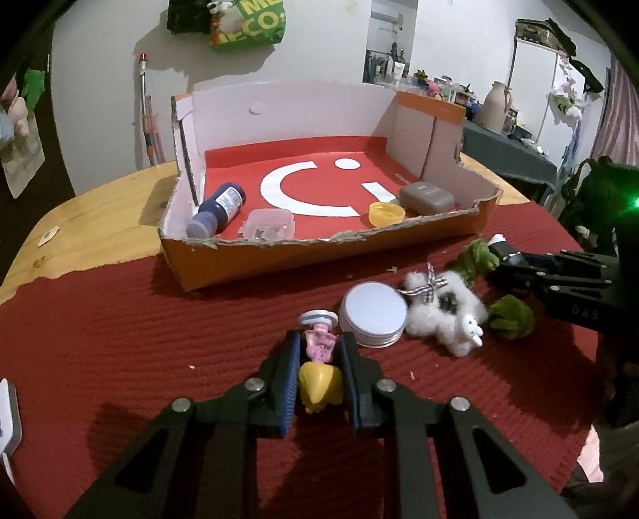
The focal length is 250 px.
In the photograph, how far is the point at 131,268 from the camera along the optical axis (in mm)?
153

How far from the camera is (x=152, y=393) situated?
9.7 cm

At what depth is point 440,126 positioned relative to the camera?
22.0 cm

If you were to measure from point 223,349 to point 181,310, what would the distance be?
4.1 centimetres

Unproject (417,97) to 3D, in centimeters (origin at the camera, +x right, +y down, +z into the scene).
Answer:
(12.4, -22.7, 23.0)

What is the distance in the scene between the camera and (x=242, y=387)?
74 mm

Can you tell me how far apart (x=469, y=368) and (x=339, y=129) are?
31.0 centimetres

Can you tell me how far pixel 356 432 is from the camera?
6.3 centimetres

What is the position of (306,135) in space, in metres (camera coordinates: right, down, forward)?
(-0.018, -0.184, 0.280)

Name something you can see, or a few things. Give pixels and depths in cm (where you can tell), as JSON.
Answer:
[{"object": "clear tub", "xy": [268, 226]}, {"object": "white fluffy bunny", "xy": [443, 315], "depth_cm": 12.7}, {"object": "dark bottle", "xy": [218, 214], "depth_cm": 16.5}, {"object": "silver tin", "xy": [374, 313], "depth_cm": 12.9}, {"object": "red mat", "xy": [120, 359], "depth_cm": 10.5}, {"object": "box", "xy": [320, 256], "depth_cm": 14.3}]

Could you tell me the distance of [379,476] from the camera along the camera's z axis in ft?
0.265

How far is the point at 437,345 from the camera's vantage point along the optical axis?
12.9 centimetres

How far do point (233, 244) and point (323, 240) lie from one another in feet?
0.145

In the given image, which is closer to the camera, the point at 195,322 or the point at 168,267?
the point at 195,322

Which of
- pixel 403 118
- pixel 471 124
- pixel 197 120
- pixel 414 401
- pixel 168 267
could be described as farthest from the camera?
pixel 471 124

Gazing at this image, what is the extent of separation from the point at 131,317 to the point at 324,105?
1.015ft

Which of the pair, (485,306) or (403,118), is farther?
(403,118)

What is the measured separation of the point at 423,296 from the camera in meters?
0.136
